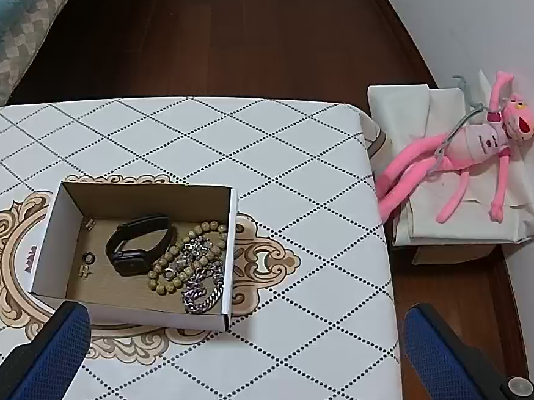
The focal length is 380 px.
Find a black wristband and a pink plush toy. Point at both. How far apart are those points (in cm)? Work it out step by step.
Black wristband: at (131, 263), depth: about 35.1 cm
Pink plush toy: at (470, 145), depth: about 71.7 cm
Difference across the image: about 63.1 cm
Depth difference = 71.7 - 35.1 = 36.6 cm
Distance = sqrt(difference across the image^2 + depth difference^2) = sqrt(63.1^2 + 36.6^2) = 72.9 cm
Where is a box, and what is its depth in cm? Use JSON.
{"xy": [203, 203], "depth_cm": 36.8}
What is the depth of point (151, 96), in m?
1.126
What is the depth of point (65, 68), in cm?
120.2
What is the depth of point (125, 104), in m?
0.495
